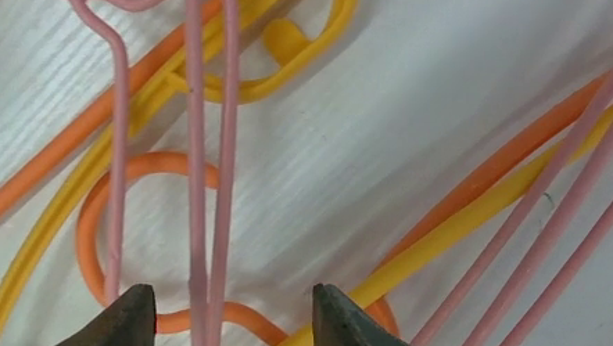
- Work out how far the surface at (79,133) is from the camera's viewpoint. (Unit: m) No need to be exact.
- about 0.18 m
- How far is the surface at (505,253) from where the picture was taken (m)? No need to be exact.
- about 0.20 m
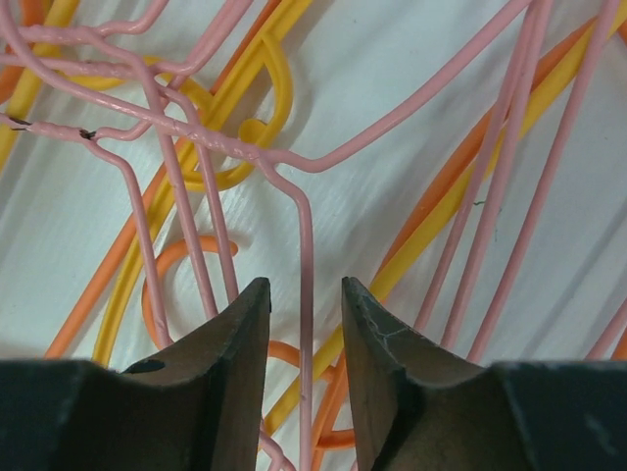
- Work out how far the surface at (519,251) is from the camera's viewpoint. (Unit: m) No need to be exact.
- about 0.16 m
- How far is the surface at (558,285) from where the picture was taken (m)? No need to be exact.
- about 0.17 m
